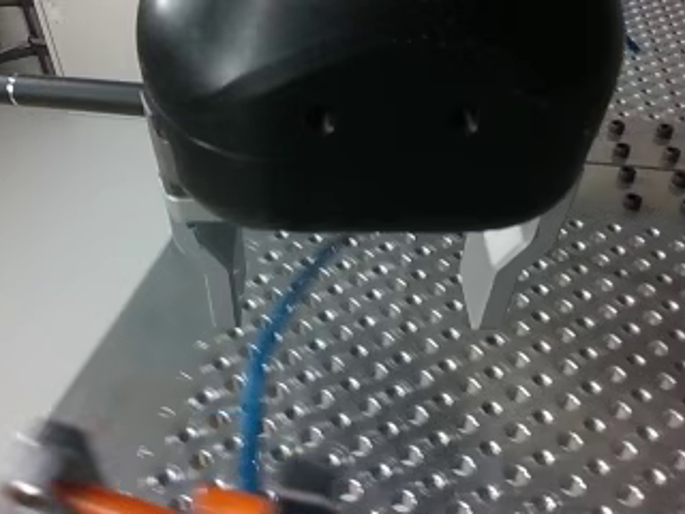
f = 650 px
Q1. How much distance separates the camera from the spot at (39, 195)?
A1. 1600 millimeters

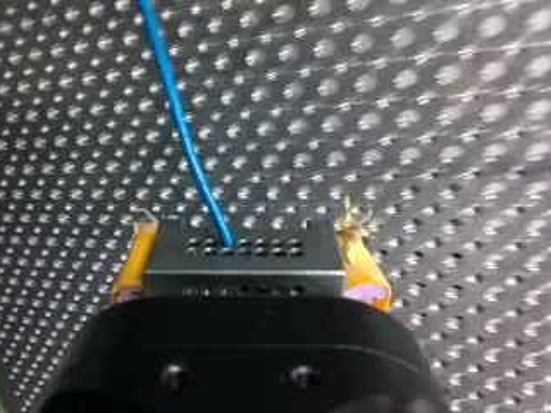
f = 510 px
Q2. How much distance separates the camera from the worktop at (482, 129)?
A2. 266 millimeters

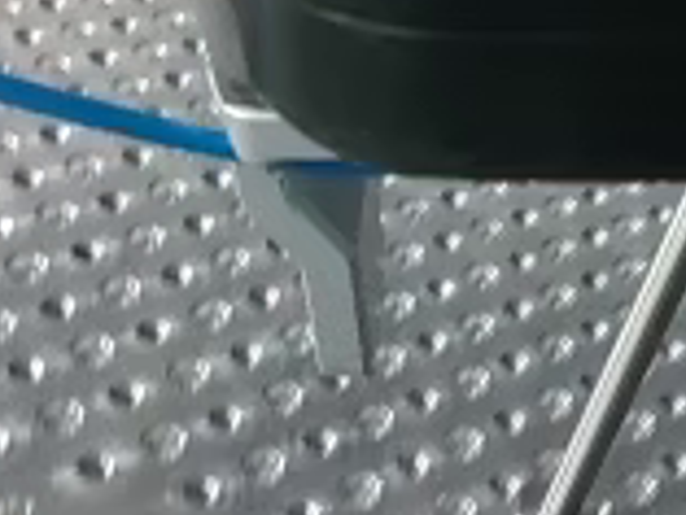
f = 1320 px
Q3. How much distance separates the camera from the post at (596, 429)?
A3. 249 millimeters

